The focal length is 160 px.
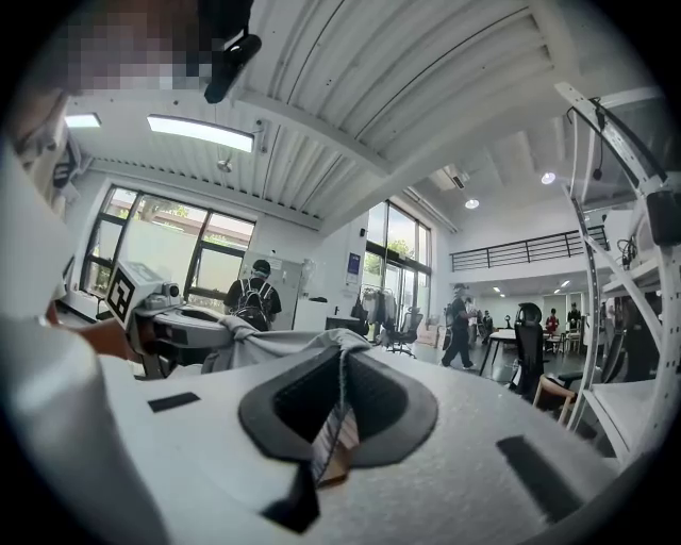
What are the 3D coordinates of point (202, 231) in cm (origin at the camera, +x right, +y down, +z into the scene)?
(-260.7, -69.1, 239.7)

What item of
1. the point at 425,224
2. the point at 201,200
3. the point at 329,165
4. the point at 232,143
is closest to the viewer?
the point at 232,143

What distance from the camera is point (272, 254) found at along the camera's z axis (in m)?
2.406

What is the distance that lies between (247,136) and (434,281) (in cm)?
656.6

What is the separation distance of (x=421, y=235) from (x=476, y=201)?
8.005 ft

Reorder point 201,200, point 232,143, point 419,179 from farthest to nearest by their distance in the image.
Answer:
1. point 201,200
2. point 419,179
3. point 232,143

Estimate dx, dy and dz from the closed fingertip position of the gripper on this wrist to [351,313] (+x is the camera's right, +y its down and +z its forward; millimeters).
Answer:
(211, 947, 3376)

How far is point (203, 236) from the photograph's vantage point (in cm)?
241.7

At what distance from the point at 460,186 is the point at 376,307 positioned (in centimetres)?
436.5

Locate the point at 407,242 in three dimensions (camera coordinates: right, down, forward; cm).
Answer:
(227.6, -93.2, 539.5)

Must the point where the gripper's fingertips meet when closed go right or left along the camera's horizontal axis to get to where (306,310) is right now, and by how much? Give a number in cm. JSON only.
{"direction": "left", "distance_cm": 55.8}

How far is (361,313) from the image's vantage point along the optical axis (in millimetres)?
3344

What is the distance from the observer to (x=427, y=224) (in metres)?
6.065

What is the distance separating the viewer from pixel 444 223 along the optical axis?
6.139 meters

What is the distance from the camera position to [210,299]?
2394 mm

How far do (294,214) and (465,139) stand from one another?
2.862 m

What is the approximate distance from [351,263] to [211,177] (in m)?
3.260

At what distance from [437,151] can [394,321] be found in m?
3.472

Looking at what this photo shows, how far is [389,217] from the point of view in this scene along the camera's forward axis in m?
5.035

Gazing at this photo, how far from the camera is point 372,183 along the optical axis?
1.810 m

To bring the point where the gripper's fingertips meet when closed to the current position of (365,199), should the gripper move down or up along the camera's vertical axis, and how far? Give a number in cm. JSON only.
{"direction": "up", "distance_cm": 95.3}

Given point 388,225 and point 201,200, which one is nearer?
point 201,200

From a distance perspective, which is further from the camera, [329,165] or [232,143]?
[329,165]

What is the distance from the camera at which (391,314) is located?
12.043ft

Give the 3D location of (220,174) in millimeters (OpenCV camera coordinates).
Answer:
(-1977, -1537, 2013)

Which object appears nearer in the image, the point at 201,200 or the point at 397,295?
the point at 201,200

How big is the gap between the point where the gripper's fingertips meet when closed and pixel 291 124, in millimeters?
1753
